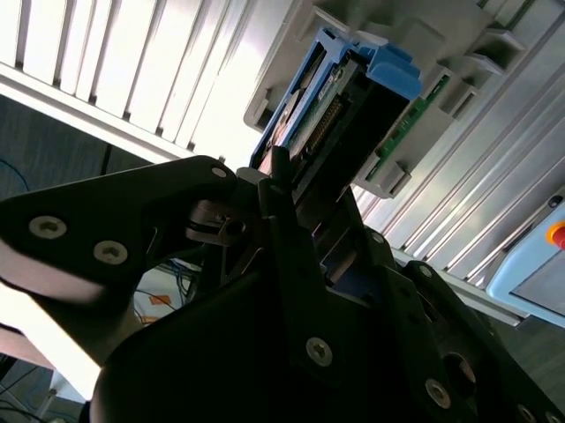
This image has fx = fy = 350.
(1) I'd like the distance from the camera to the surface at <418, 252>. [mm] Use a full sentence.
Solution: Looking through the camera, the surface at <418, 252> is about 492 millimetres away.
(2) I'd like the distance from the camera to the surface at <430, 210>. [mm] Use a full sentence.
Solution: Looking through the camera, the surface at <430, 210> is about 457 millimetres away.
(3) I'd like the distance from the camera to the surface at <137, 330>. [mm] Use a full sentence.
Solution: Looking through the camera, the surface at <137, 330> is about 72 millimetres away.
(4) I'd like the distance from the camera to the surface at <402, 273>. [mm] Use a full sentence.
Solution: Looking through the camera, the surface at <402, 273> is about 124 millimetres away.
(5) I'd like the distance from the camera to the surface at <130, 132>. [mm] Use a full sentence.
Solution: Looking through the camera, the surface at <130, 132> is about 410 millimetres away.
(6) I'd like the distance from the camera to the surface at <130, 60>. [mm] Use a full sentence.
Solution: Looking through the camera, the surface at <130, 60> is about 370 millimetres away.
